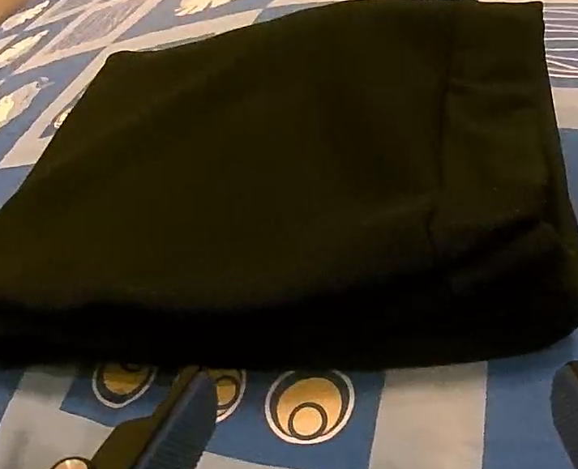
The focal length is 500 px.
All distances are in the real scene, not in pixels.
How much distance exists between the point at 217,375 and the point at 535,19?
0.716 feet

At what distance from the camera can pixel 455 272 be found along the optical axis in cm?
15.4

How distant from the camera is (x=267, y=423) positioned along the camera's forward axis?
180 mm

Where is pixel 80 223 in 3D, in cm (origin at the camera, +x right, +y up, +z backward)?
(-10.2, 0.5, -22.7)

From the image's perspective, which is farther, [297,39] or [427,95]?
[297,39]

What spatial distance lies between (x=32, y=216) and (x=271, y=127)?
140 mm

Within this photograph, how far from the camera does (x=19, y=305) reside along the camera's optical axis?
0.203 m

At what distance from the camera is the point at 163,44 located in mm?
521

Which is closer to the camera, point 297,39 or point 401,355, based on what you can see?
point 401,355

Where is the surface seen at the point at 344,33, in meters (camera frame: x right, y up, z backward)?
(0.025, 0.100, -0.234)

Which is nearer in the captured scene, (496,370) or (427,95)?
(496,370)

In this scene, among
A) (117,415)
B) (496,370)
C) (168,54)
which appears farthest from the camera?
(168,54)

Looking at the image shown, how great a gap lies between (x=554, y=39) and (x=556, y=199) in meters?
0.247

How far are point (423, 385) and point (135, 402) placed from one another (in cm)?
12.2

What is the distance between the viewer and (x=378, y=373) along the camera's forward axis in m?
0.183

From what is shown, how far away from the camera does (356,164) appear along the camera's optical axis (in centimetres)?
19.6

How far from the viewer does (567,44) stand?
31.5 cm

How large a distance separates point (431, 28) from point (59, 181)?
0.209 metres

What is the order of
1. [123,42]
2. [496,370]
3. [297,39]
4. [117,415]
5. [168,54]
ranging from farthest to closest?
[123,42] → [168,54] → [297,39] → [117,415] → [496,370]

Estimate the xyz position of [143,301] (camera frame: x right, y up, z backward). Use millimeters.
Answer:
(-55, -25, -182)

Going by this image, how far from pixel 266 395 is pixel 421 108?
136 millimetres

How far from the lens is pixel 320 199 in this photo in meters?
0.190

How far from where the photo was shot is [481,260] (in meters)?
0.151
